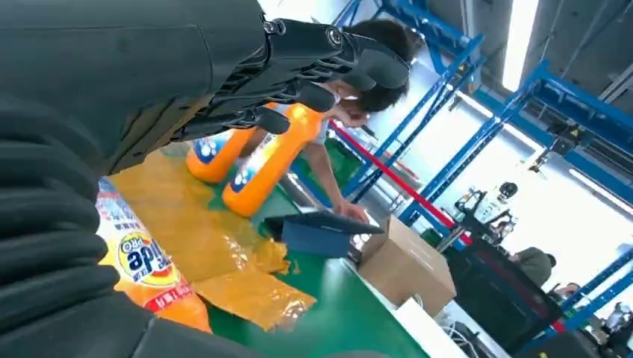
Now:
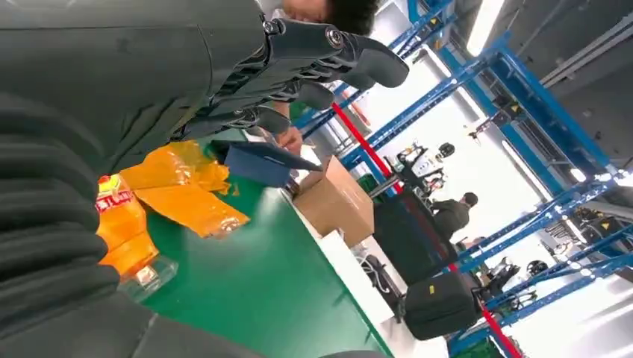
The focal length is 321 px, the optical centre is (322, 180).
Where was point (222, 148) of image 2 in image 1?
[276, 224]
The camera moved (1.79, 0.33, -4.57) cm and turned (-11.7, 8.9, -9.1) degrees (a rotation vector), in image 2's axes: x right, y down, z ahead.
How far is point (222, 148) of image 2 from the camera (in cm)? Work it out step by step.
In image 1: (276, 224)
Lens distortion: small
Without the rotation = (276, 224) rotated by (11.7, -8.9, 9.1) degrees = (223, 147)
Shift in x = 223 − 222 = 1 px, too small to triangulate
Estimated depth ≈ 66.8 cm
